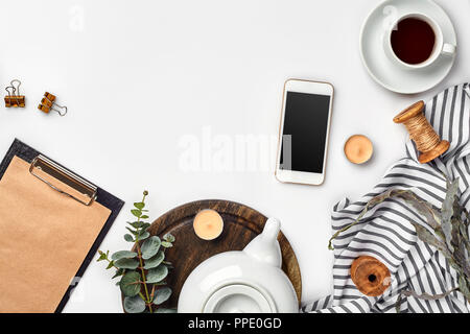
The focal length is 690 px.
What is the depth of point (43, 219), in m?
0.95
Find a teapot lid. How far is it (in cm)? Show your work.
Location: (239, 301)
Opposite edges: (207, 301), (274, 303)
Size in the image = sqrt((274 - 207)^2 + (303 - 301)^2) = 67 px
True size ≈ 8.2 cm
Depth = focal length * true size / size in the image = 690 * 8.2 / 67 = 84.4 cm
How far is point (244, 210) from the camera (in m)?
0.96
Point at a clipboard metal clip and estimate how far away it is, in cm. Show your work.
Location: (63, 180)
Opposite edges: (31, 162), (95, 198)
Size in the image = sqrt((95 - 31)^2 + (198 - 162)^2) = 73 px
True size ≈ 10.1 cm
Depth = focal length * true size / size in the image = 690 * 10.1 / 73 = 95.5 cm
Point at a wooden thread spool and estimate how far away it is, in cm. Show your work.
Location: (422, 133)
Opposite edges: (406, 109), (437, 157)
Size in the image = sqrt((437 - 406)^2 + (157 - 109)^2) = 57 px
True size ≈ 7.6 cm
Depth = focal length * true size / size in the image = 690 * 7.6 / 57 = 92.0 cm
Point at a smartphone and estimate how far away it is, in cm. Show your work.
Location: (304, 132)
Opposite edges: (299, 183), (309, 81)
Size in the image = sqrt((309 - 299)^2 + (183 - 81)^2) = 102 px
True size ≈ 14.3 cm
Depth = focal length * true size / size in the image = 690 * 14.3 / 102 = 96.7 cm
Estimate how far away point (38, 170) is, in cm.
95.0
